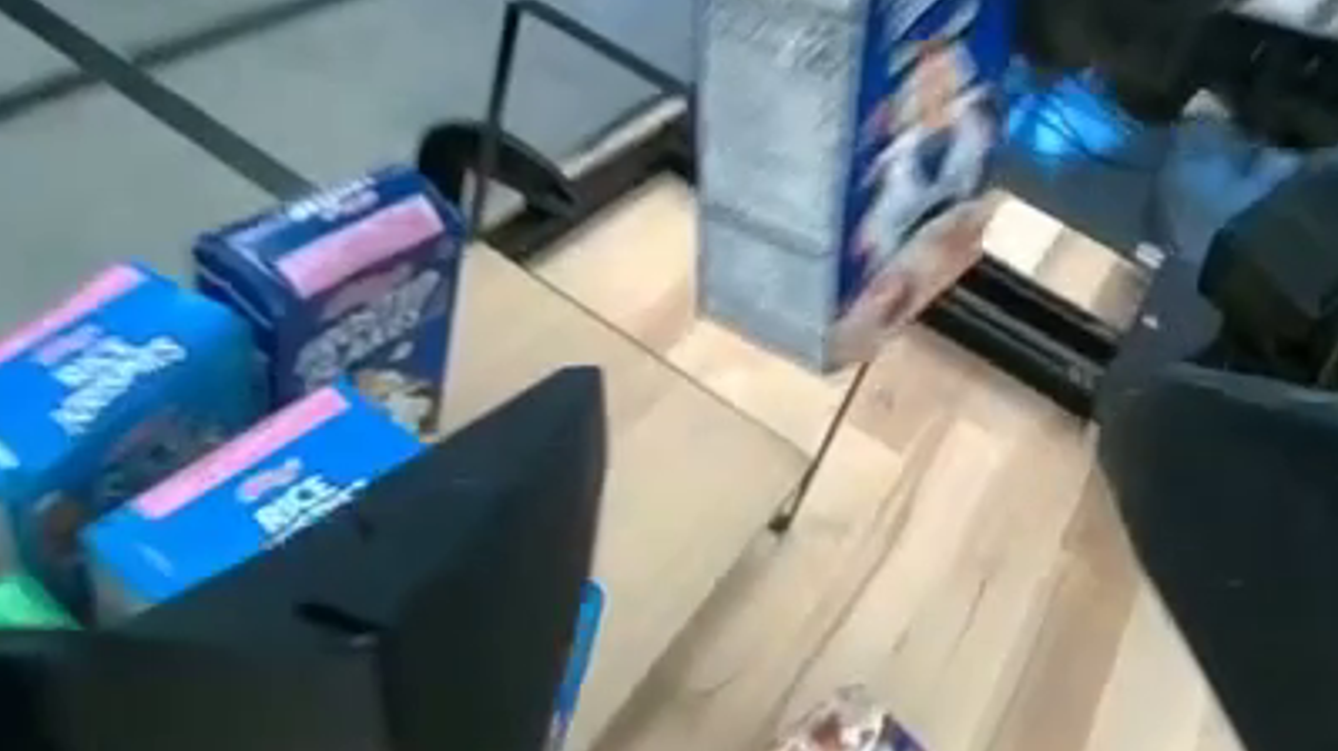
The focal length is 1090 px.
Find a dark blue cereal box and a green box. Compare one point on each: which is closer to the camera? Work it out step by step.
Dark blue cereal box: pixel (333, 269), depth ~ 31.5 cm
Green box: pixel (8, 601), depth ~ 21.4 cm
Compare the depths: 21.4 < 31.5
Closer: green box
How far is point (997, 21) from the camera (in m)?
0.258
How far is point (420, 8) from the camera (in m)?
2.453
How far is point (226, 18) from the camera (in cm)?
219.4
